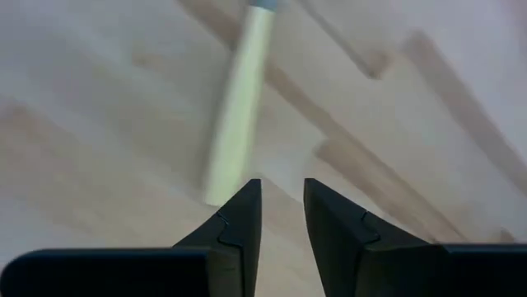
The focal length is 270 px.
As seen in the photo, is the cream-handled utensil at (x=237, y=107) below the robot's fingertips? No.
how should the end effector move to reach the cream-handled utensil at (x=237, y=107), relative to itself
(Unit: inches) 1.0 inches left, 0.9 inches up, 2.2 inches forward.
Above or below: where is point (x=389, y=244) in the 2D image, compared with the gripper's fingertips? Below.
